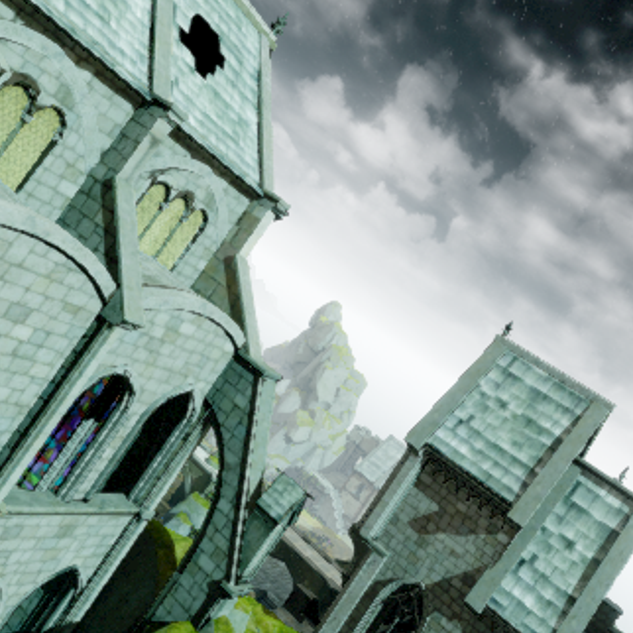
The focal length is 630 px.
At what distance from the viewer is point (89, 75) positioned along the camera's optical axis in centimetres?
1822

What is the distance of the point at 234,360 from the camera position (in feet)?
74.0

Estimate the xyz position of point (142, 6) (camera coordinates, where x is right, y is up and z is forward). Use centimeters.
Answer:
(-486, 911, 2018)

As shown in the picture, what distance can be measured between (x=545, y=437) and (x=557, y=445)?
0.53 metres

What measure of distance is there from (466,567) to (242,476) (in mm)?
8720

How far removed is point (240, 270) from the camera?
2367cm

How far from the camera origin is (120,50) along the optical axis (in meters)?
18.8

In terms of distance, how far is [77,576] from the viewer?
22378mm

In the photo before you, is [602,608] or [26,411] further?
[602,608]

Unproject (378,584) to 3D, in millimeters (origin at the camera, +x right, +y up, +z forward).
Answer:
(2462, -10133, 23365)

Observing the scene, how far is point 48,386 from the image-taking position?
17906 mm

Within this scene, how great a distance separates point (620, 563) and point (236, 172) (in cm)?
1928

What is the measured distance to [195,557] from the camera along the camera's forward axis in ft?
69.0

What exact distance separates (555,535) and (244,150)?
59.7 ft

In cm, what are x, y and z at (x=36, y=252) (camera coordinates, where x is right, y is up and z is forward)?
(-614, 142, 1582)

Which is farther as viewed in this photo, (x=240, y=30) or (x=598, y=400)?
(x=240, y=30)

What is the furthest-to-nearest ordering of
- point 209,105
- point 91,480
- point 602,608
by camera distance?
point 602,608, point 209,105, point 91,480

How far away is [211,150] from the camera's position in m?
21.6

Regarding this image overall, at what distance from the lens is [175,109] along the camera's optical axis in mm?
18911

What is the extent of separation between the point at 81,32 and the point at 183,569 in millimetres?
15806

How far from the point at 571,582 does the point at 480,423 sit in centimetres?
654

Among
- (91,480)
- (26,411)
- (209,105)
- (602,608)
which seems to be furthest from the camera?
(602,608)

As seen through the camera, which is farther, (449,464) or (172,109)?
(449,464)
